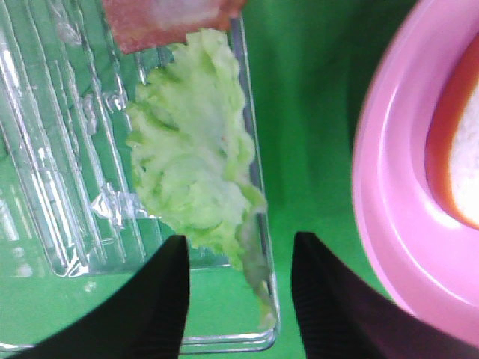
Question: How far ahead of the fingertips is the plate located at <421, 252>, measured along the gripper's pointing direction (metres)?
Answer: 0.044 metres

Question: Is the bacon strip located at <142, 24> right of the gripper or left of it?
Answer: left

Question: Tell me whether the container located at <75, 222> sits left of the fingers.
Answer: yep

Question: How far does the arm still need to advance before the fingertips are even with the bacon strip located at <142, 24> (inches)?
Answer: 2.6 inches

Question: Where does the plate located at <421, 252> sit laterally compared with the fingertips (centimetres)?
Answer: right by 8.6 centimetres

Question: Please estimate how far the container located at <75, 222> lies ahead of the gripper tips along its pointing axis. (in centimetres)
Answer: 7.1 centimetres

